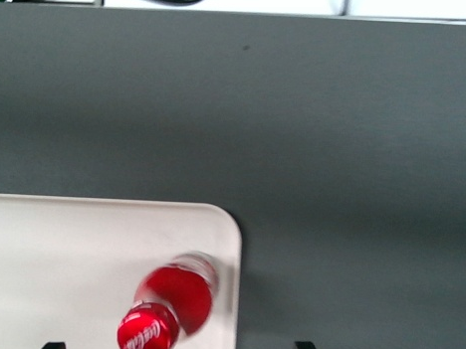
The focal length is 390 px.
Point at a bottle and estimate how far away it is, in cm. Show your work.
Pixel: (173, 296)
Edges: (145, 276), (189, 334)
Span in pixels = √((189 - 145)² + (334 - 276)²) = 73 px
Actual span ≈ 5.1 cm
Distance = focal length × actual span / span in pixels = 390 × 5.1 / 73 = 27.2 cm
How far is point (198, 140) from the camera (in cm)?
36.6
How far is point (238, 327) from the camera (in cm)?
36.3
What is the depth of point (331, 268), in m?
0.356
